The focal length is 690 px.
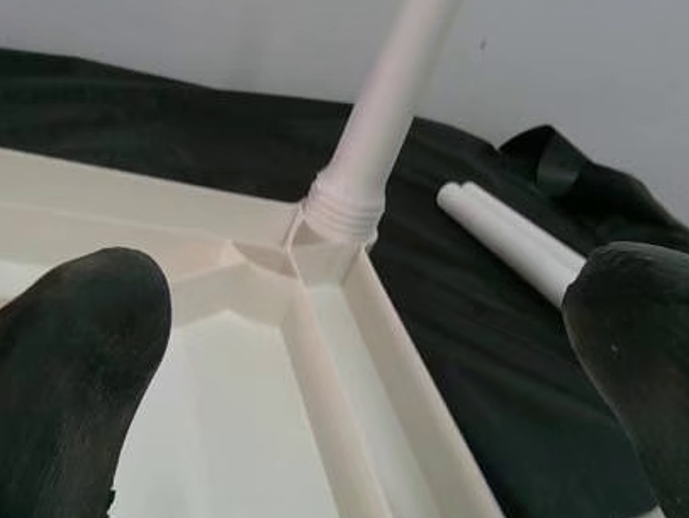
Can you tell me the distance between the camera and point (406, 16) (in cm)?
42.0

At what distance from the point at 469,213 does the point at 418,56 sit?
8.19 inches

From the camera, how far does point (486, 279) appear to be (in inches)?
21.86

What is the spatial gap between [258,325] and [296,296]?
28 mm

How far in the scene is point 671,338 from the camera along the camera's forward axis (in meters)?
0.079

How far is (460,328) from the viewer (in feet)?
1.555

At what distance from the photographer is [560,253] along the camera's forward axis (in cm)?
55.0

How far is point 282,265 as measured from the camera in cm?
42.6

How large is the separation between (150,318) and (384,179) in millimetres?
368

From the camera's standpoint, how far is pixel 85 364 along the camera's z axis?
0.073 metres

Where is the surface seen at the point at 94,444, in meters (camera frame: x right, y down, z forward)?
(-0.028, 0.021, 0.075)

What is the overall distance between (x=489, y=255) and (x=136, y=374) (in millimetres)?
525

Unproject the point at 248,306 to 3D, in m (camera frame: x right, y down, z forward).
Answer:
(-0.057, 0.028, 0.405)

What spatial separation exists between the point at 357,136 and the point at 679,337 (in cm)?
37.7

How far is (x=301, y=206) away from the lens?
0.446 m

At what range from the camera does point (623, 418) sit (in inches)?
3.58

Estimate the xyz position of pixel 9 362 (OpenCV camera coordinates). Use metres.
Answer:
(-0.032, 0.010, 0.065)
